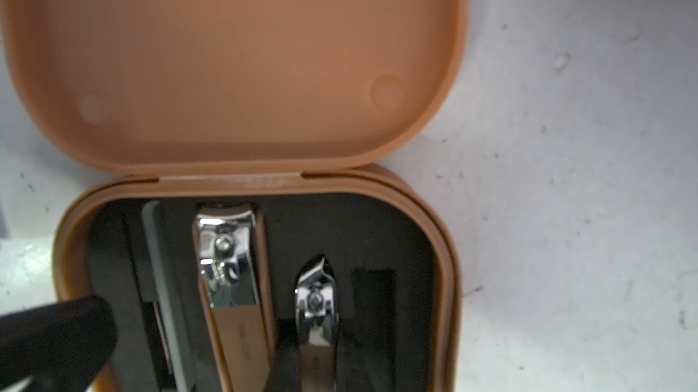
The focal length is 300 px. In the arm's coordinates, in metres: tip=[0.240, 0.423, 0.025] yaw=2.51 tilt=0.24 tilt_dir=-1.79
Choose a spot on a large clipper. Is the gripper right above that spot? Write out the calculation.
Large clipper: pixel (233, 291)
Spot straight below the gripper: (320, 331)
Gap right in the image ≈ -0.022 m
Gap up in the image ≈ 0.025 m
Image right, in the arm's axes = (cos(yaw), sin(yaw)) = (cos(2.51), sin(2.51)) = (-0.807, 0.590)
Image up, in the arm's axes = (-sin(yaw), cos(yaw)) = (-0.590, -0.807)
Move = gap right × image right + gap up × image up = -0.022 × (-0.807, 0.590) + 0.025 × (-0.590, -0.807) = (0.003, -0.033) m
Target = tip + move = (0.240, 0.423) + (0.003, -0.033) = (0.243, 0.390) m
Distance to move = √(0.003² + (-0.033)²) = 0.033 m
Lined up (within 0.02 m)? 0.033 ≥ 0.02, so no
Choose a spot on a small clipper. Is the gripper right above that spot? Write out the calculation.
Small clipper: pixel (314, 304)
Spot straight below the gripper: (320, 331)
Gap right in the image ≈ 0.000 m
Gap up in the image ≈ 0.021 m
Image right, in the arm's axes = (cos(yaw), sin(yaw)) = (cos(2.51), sin(2.51)) = (-0.807, 0.590)
Image up, in the arm's axes = (-sin(yaw), cos(yaw)) = (-0.590, -0.807)
Move = gap right × image right + gap up × image up = 0.000 × (-0.807, 0.590) + 0.021 × (-0.590, -0.807) = (-0.012, -0.017) m
Target = tip + move = (0.240, 0.423) + (-0.012, -0.017) = (0.228, 0.406) m
Distance to move = √((-0.012)² + (-0.017)²) = 0.021 m
Lined up (within 0.02 m)? 0.021 ≥ 0.02, so no
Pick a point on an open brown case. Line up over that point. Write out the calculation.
Open brown case: pixel (226, 34)
Spot straight below the gripper: (320, 331)
Gap right in the image ≈ -0.023 m
Gap up in the image ≈ 0.087 m
Image right, in the arm's axes = (cos(yaw), sin(yaw)) = (cos(2.51), sin(2.51)) = (-0.807, 0.590)
Image up, in the arm's axes = (-sin(yaw), cos(yaw)) = (-0.590, -0.807)
Move = gap right × image right + gap up × image up = -0.023 × (-0.807, 0.590) + 0.087 × (-0.590, -0.807) = (-0.033, -0.084) m
Target = tip + move = (0.240, 0.423) + (-0.033, -0.084) = (0.207, 0.339) m
Distance to move = √((-0.033)² + (-0.084)²) = 0.090 m
Lined up already (within 0.02 m)? 0.090 ≥ 0.02, so no
